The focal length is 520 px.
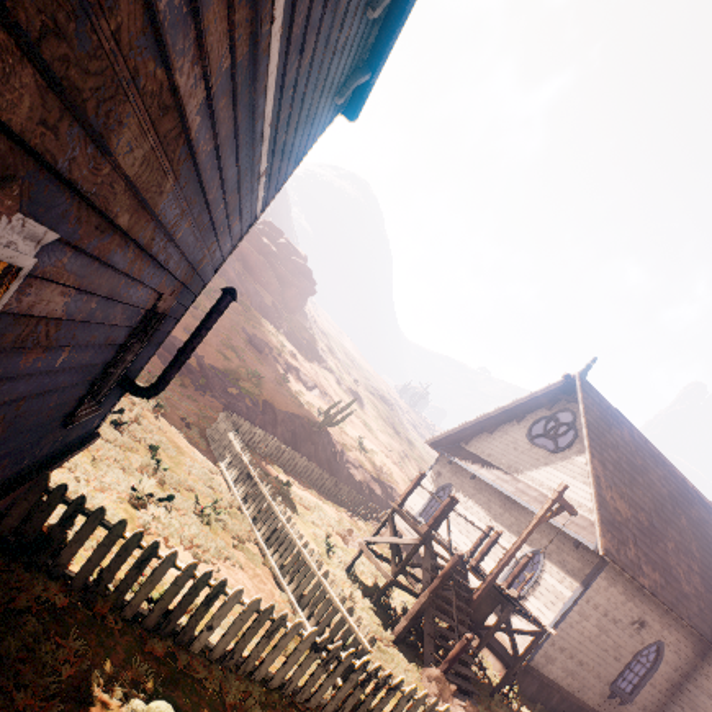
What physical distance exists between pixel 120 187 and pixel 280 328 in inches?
1771

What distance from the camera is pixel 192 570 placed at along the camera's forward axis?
19.6 ft

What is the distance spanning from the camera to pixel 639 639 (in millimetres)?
17391

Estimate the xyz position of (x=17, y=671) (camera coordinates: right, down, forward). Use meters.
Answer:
(-3.00, 2.80, 4.11)

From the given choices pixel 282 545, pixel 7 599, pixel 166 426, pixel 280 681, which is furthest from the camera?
pixel 166 426

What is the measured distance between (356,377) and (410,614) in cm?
5156

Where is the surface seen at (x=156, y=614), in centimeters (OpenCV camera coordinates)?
(-244, 315, 590)

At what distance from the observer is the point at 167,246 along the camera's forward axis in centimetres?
415

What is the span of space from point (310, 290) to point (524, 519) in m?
41.0

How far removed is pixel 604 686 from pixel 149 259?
1990cm

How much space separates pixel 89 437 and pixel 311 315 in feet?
191

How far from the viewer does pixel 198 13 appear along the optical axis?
2152mm

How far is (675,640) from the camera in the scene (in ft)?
58.8

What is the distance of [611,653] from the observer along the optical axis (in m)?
17.1

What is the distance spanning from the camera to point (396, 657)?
441 inches

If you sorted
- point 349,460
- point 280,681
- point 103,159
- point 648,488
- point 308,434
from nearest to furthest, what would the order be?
point 103,159, point 280,681, point 648,488, point 308,434, point 349,460

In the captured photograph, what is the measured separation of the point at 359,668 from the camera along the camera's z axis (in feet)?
23.5

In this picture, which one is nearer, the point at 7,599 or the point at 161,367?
the point at 7,599

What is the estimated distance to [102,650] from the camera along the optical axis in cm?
514

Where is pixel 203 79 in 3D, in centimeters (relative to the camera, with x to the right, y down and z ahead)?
(-79, -139, 267)

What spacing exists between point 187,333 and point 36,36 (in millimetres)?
26440

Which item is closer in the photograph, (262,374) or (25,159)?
(25,159)

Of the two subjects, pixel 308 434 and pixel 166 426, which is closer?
pixel 166 426
